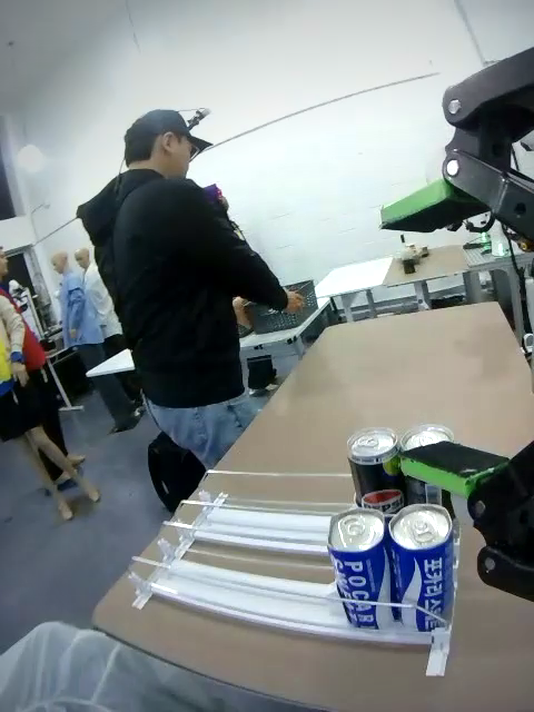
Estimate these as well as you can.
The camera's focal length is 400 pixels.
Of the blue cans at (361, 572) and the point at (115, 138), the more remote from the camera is the point at (115, 138).
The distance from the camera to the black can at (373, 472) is 39 centimeters.
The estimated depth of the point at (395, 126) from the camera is 413 centimeters.
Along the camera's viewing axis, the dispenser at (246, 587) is 42 centimeters out.
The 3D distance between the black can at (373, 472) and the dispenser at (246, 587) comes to 21 centimeters.
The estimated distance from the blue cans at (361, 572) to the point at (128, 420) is 439 centimeters.
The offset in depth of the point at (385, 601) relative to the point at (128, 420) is -392 centimeters.
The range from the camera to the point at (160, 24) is 371 centimeters.
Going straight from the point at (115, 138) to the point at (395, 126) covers 352 centimeters.
